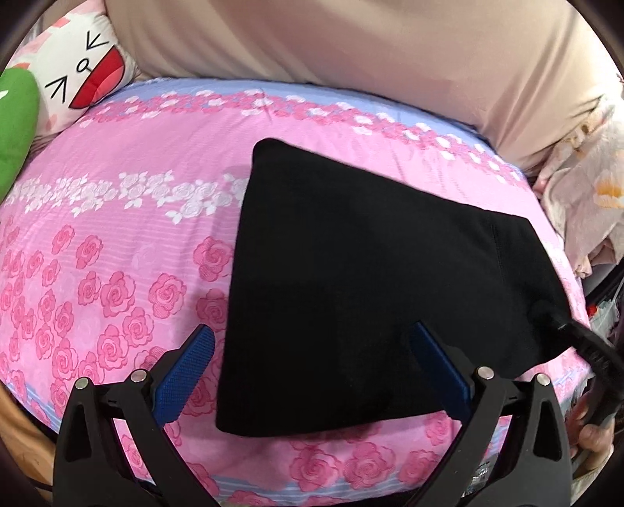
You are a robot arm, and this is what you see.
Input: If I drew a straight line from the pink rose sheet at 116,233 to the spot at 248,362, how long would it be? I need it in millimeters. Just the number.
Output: 173
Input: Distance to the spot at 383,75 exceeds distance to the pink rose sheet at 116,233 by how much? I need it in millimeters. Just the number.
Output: 208
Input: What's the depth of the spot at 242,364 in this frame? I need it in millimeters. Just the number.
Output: 121
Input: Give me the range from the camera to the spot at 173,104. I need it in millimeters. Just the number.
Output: 335
